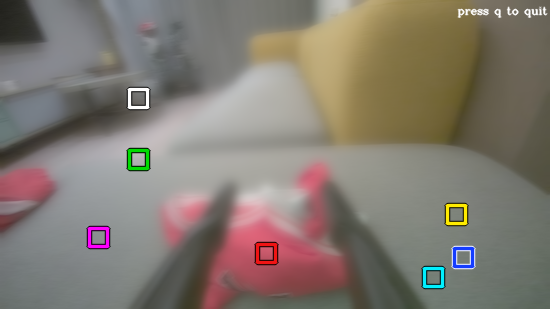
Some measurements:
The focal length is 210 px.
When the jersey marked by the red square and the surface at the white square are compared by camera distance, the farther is the surface at the white square.
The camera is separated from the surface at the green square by 539 millimetres.
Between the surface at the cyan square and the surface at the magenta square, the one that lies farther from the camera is the surface at the magenta square.
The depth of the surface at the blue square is 224 millimetres.
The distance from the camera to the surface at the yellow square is 275 millimetres.
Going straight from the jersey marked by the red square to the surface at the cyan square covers 174 millimetres.
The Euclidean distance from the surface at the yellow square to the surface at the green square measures 654 millimetres.
